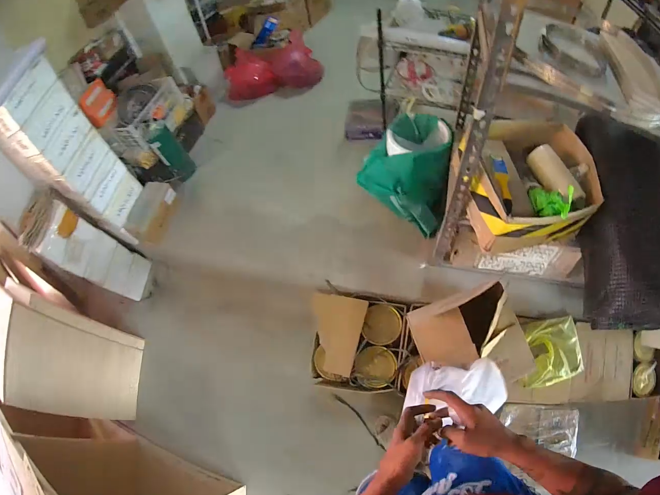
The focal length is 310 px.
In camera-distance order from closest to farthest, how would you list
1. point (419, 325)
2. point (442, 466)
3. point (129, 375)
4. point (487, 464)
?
point (487, 464) → point (442, 466) → point (419, 325) → point (129, 375)

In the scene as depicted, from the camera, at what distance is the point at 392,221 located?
52.03 inches

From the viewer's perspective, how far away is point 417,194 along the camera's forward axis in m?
1.08

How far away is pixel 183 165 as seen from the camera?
161.2 centimetres

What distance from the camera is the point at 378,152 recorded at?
1154 mm

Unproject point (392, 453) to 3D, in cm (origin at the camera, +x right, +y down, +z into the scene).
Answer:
(7.7, 30.4, 38.4)

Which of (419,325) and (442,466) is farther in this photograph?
(419,325)

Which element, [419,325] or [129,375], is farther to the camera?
[129,375]

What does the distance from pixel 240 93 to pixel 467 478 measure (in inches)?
82.69

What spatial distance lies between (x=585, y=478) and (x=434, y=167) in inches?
41.73

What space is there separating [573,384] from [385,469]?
1010 millimetres

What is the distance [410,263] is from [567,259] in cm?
63.9

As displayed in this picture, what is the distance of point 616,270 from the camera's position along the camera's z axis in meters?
0.55

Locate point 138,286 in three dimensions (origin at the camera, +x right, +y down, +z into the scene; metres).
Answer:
(-1.208, 0.225, 1.679)

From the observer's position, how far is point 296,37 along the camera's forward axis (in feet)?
5.82

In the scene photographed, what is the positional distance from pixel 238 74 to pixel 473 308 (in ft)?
6.26

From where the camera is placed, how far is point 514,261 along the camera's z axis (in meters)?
1.04

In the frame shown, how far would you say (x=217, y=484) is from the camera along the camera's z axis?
1.05m

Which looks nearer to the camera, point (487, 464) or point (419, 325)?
point (487, 464)

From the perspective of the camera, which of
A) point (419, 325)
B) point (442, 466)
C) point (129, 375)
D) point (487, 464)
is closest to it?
point (487, 464)

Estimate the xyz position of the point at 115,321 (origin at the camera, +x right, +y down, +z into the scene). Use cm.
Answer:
(-148.1, 46.4, 171.3)

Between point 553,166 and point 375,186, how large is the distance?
0.58m

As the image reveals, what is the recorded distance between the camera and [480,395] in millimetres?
519
